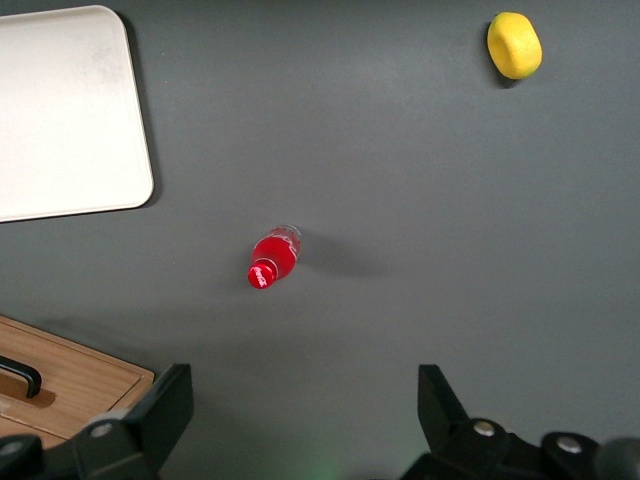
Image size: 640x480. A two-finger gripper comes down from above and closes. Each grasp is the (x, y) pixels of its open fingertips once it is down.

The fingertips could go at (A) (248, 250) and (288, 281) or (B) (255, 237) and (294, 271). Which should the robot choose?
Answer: A

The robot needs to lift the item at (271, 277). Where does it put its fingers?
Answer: [[258, 238], [282, 291]]

